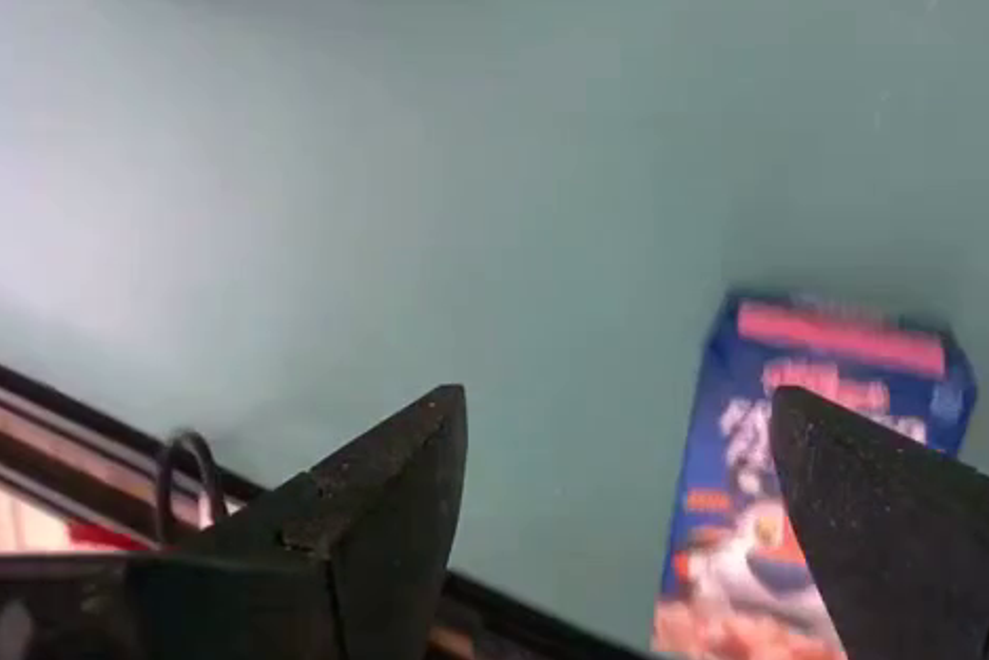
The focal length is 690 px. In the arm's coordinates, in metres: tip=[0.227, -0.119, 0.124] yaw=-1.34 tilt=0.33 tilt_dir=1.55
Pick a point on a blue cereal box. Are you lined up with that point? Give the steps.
Blue cereal box: at (743, 616)
Where the gripper would land: (711, 254)
Gap right in the picture ≈ 0.021 m
Gap up in the picture ≈ -0.108 m
Picture right, in the arm's axes = (cos(yaw), sin(yaw)) = (cos(-1.34), sin(-1.34)) = (0.229, -0.973)
Picture up, in the arm's axes = (-sin(yaw), cos(yaw)) = (0.973, 0.229)
Move = gap right × picture right + gap up × picture up = 0.021 × (0.229, -0.973) + (-0.108) × (0.973, 0.229) = (-0.100, -0.045) m
Goal = tip + move = (0.227, -0.119) + (-0.100, -0.045) = (0.127, -0.164) m
Length of the move = √((-0.100)² + (-0.045)²) = 0.110 m
Lined up (within 0.02 m)? 0.110 ≥ 0.02, so no
